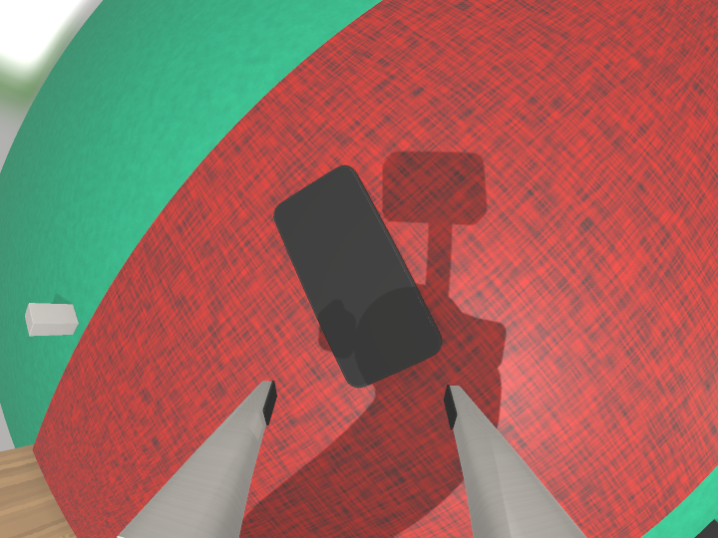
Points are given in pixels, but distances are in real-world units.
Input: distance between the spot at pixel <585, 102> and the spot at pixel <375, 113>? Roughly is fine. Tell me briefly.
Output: Looks like 169 mm.
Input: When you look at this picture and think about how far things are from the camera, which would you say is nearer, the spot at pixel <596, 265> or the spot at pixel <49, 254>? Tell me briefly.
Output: The nearer one is the spot at pixel <596, 265>.
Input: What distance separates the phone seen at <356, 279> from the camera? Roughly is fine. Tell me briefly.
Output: Close to 230 mm.
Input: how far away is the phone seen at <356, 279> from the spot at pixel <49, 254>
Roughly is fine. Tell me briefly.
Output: 2636 mm or so.
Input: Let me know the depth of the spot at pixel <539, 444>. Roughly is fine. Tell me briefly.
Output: It's roughly 191 mm from the lens.
